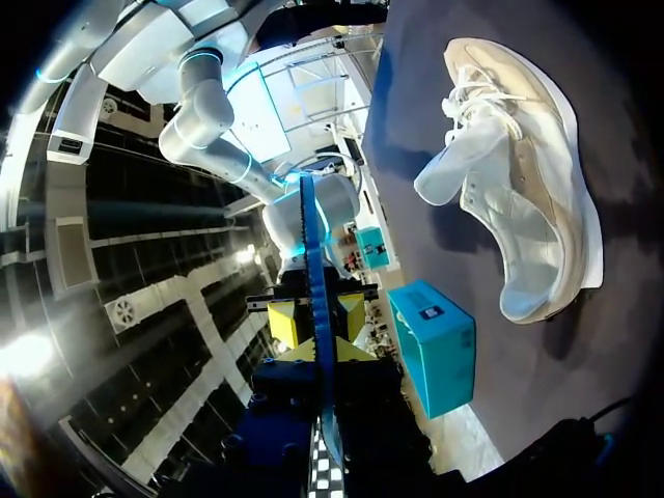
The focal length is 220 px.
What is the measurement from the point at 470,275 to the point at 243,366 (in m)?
6.654

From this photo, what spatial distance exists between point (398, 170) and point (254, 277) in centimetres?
732.4

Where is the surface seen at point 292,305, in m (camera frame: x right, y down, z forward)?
(-0.034, 0.047, 0.197)

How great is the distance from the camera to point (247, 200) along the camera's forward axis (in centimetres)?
643.4

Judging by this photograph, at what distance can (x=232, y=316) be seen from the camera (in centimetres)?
575.7

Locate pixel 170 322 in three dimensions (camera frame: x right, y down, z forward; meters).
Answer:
(-3.411, 1.459, 3.646)

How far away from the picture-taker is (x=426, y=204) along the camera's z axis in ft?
1.655

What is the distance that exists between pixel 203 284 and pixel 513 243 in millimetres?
5976

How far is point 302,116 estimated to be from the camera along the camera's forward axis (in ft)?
11.651

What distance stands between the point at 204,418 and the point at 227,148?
565.1 cm

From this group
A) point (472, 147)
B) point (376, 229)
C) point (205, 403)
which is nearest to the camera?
point (472, 147)

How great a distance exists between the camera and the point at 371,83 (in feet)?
6.866

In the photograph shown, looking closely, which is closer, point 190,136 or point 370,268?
point 190,136

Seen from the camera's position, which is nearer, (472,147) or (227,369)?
(472,147)

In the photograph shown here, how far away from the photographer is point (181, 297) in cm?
415.5

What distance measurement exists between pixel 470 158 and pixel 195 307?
5.675 meters

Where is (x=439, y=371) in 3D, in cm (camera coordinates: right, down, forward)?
(25.6, 27.3, 40.9)

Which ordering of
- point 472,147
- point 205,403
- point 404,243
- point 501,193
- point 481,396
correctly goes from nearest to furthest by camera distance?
point 472,147, point 501,193, point 481,396, point 404,243, point 205,403

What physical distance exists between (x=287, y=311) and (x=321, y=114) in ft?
15.040

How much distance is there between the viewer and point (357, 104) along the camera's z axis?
252.2 centimetres

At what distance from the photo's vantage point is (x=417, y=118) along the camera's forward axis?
1.198ft

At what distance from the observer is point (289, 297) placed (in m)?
0.213

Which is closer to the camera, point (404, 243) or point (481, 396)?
point (481, 396)
